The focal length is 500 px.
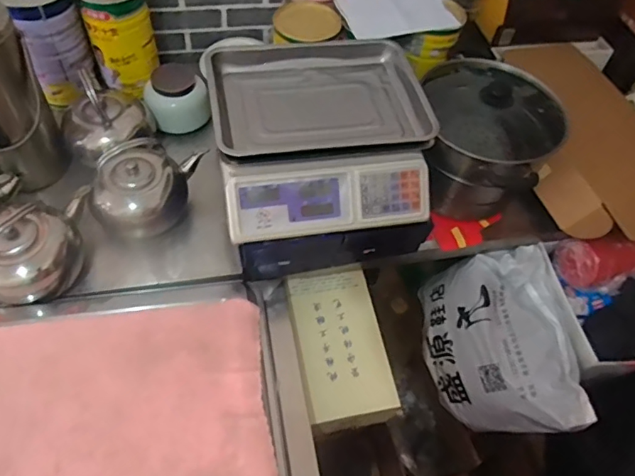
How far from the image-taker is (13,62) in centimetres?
81.9

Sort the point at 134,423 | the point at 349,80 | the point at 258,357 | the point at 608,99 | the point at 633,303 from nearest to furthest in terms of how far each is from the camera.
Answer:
1. the point at 134,423
2. the point at 258,357
3. the point at 349,80
4. the point at 633,303
5. the point at 608,99

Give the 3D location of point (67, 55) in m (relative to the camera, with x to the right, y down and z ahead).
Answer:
(-0.504, -0.368, 1.015)

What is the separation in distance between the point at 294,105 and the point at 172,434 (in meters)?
0.547

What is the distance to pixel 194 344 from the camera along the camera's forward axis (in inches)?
30.70

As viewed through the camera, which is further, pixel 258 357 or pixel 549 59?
pixel 549 59

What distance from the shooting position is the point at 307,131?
82.8cm

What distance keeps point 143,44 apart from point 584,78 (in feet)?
3.241

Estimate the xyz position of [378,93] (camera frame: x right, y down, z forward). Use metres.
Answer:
(0.109, -0.255, 0.889)

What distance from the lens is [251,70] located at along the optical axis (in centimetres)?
88.5

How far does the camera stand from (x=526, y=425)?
934 mm

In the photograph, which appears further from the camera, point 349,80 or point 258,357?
point 349,80

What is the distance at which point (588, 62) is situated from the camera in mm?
1178

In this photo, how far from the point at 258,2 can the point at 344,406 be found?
885 mm

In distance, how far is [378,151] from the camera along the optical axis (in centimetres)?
81.8

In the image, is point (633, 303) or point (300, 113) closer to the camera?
point (300, 113)

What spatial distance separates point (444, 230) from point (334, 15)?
0.469m

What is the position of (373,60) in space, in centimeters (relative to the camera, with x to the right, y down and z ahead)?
(10.3, -32.3, 91.6)

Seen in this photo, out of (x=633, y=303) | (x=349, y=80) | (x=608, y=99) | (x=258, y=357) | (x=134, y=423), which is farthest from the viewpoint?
(x=608, y=99)

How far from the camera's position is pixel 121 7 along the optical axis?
997 mm

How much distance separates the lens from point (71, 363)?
733 mm

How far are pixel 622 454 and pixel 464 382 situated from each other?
12.09 inches

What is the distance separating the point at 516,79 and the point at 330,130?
0.431 metres
